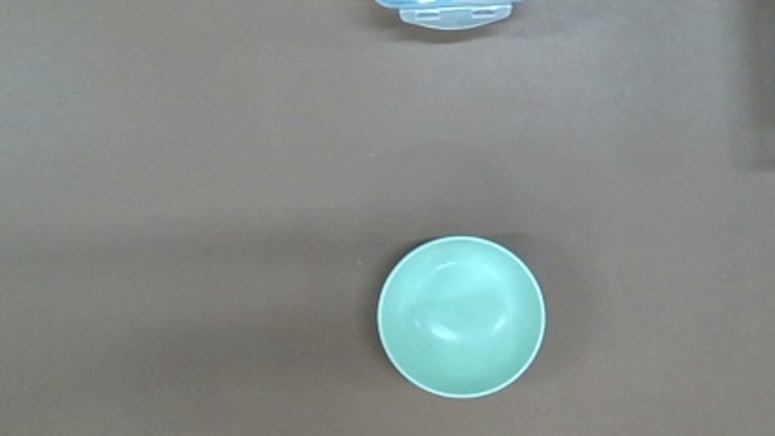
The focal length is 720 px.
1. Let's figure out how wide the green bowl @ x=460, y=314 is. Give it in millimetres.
138 mm
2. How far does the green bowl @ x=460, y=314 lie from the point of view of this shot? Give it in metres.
0.623 m
